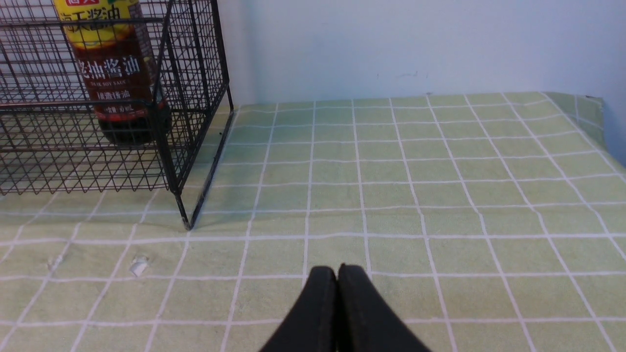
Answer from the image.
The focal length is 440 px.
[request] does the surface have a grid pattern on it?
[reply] yes, it's covered in a grid of pale lines.
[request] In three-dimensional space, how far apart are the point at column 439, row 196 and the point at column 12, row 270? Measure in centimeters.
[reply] 34.4 centimeters
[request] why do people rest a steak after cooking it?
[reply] so it keeps more of its juices
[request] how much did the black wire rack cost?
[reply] i can't tell what the rack cost from a photo.
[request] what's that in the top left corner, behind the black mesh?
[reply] it's a bottle of dark liquid with a yellow and red label, probably soy sauce.
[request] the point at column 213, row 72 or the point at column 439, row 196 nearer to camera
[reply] the point at column 439, row 196
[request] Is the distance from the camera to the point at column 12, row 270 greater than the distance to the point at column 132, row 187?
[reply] no
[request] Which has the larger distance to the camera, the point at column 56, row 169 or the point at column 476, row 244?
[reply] the point at column 56, row 169
